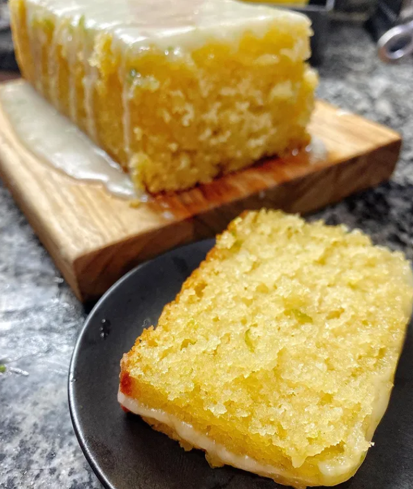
To fit around the loaf cake near (276,351), the fingers should spread 3.5 inches.
The photo places the loaf cake near (276,351) at a depth of 8.5 inches.
